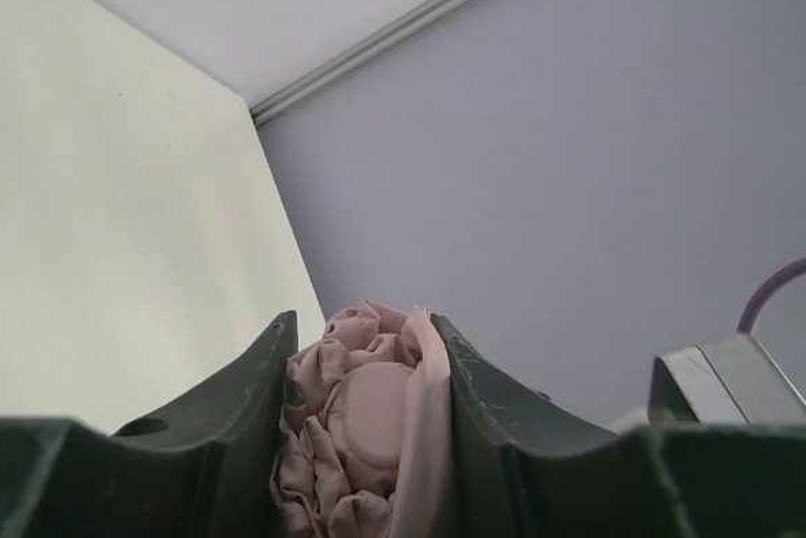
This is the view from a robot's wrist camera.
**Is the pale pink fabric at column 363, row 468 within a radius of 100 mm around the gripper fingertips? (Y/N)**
Y

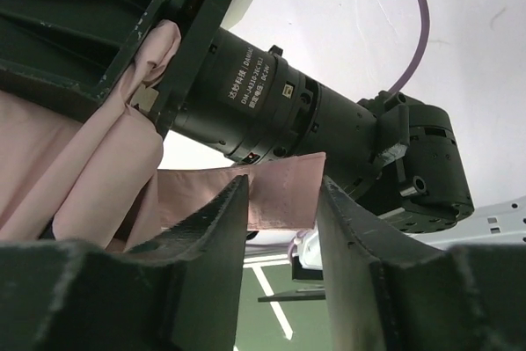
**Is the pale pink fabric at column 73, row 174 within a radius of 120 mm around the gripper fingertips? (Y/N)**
Y

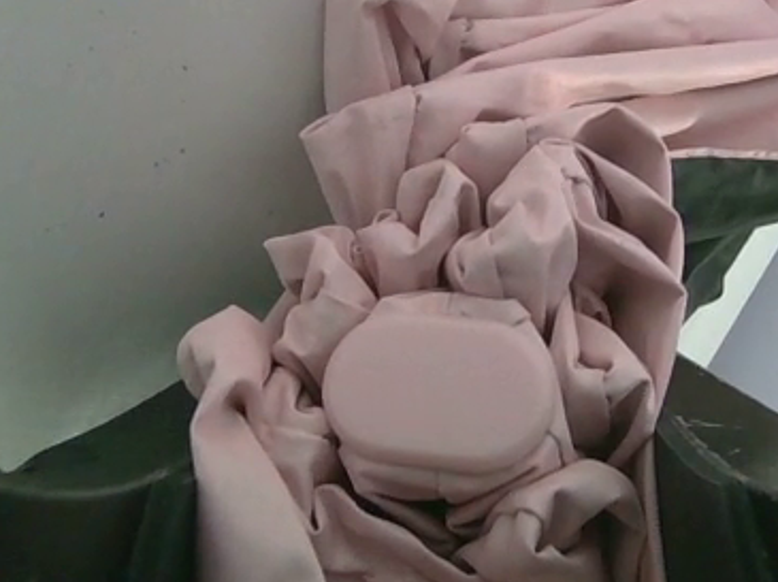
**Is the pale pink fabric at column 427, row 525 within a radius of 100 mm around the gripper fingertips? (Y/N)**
Y

